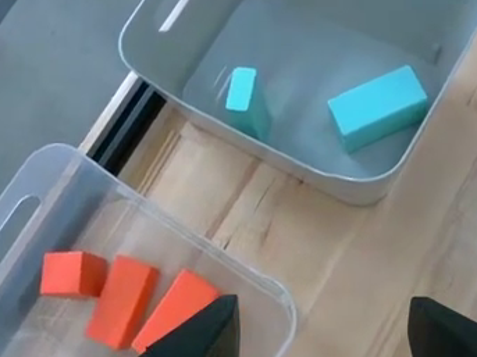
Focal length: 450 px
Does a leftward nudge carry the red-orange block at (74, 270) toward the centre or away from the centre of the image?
away from the centre

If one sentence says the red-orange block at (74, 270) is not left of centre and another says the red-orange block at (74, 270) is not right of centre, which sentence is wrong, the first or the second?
the first

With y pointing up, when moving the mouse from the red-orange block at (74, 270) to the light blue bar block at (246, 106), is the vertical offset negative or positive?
positive

